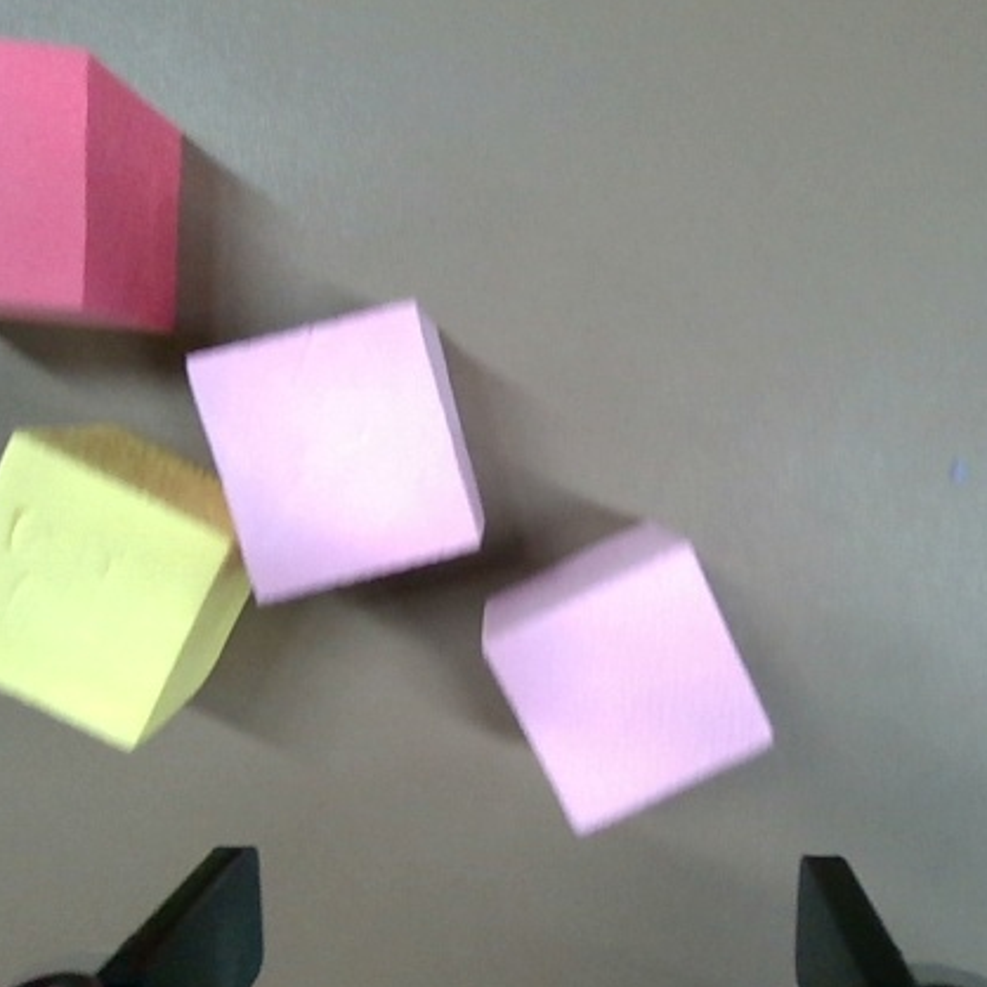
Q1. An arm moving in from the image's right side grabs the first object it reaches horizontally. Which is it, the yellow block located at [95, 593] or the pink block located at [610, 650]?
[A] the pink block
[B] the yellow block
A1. A

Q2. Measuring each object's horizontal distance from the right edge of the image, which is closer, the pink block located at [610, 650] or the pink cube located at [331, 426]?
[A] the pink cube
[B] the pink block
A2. B

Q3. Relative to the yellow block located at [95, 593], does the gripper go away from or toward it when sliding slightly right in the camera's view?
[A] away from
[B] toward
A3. A

